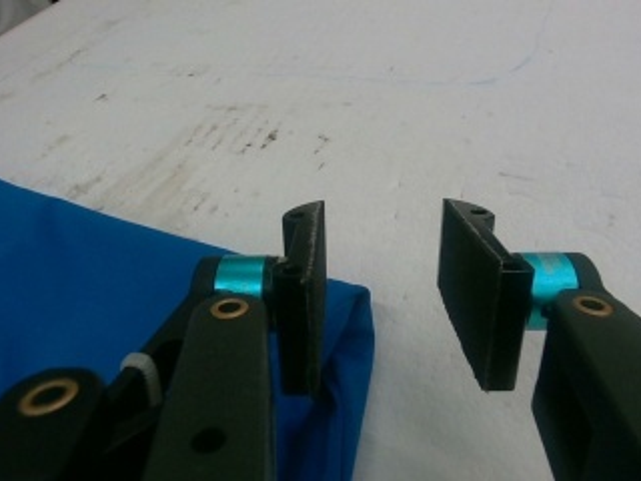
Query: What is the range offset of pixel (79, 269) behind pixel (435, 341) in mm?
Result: 57 millimeters
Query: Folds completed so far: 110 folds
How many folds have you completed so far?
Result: 110 folds
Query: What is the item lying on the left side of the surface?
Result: A blue cloth
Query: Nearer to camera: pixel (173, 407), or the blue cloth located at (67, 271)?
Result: pixel (173, 407)
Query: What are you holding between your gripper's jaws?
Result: Nothing, they're open and empty
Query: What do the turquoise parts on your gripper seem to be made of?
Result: Shiny metal
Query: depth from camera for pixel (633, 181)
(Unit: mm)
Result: 161 millimeters
